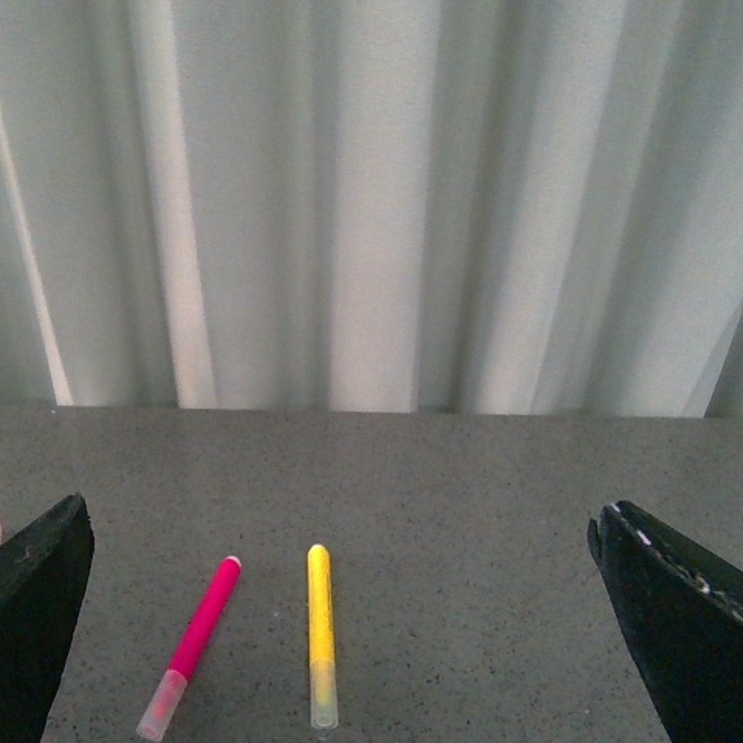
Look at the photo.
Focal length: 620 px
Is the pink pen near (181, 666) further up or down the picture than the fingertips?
down
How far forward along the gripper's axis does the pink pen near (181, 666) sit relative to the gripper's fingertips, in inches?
approx. 6.3 in
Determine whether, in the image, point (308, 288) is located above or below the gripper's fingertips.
above
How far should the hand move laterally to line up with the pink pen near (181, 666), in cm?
7.0 cm to the left
